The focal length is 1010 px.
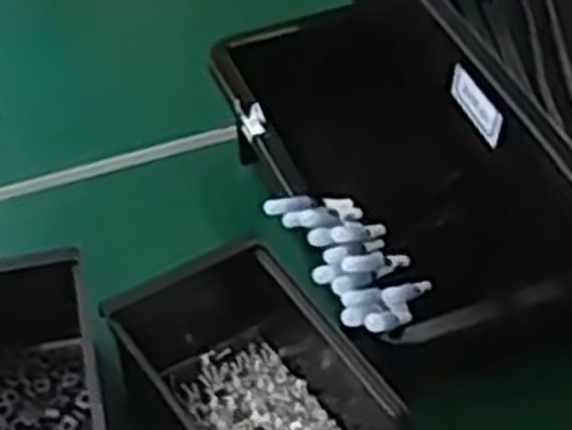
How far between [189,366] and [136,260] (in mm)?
107

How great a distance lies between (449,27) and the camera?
588 mm

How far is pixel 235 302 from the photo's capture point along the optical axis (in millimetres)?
634

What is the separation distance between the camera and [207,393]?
1.960 feet

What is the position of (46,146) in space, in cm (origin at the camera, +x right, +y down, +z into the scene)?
(-18.7, -5.4, 77.6)

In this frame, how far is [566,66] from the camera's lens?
0.680m

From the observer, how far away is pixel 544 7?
28.78 inches

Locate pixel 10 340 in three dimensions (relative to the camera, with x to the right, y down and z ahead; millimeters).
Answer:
(-172, 78, 612)

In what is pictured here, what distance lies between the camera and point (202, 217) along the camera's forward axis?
699mm

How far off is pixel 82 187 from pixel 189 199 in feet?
0.244

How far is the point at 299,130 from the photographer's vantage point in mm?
742

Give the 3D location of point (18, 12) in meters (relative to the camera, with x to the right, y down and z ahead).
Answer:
(-0.245, -0.186, 0.915)

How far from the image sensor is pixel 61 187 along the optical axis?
69.1cm

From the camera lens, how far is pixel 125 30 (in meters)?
0.941

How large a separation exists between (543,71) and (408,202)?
0.125 meters
